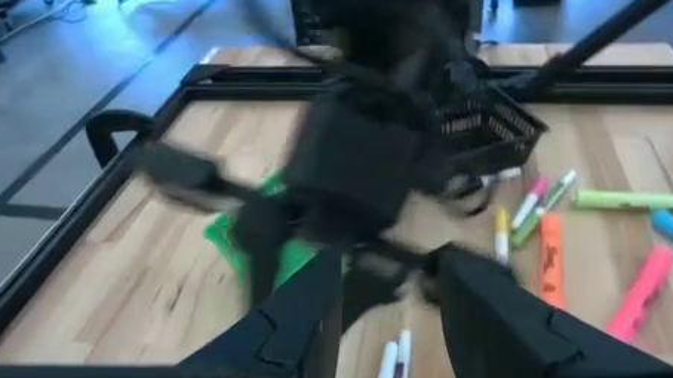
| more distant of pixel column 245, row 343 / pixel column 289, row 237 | pixel column 289, row 237 |
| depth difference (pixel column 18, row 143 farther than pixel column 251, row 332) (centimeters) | 237.2 |
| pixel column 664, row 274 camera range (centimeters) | 39.7 |
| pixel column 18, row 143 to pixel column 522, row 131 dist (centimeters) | 263.2 |
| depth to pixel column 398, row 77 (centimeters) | 22.5 |
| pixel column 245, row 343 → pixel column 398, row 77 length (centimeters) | 18.2 |
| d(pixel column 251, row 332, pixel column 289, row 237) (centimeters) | 15.7 |
